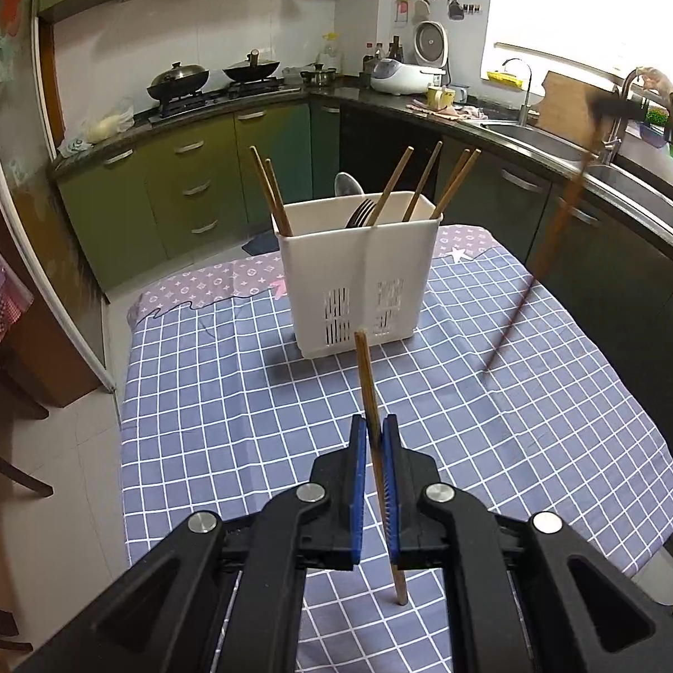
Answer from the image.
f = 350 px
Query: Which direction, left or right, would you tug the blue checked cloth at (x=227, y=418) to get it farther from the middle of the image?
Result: Left.
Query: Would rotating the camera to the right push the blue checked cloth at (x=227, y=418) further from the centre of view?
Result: Yes.
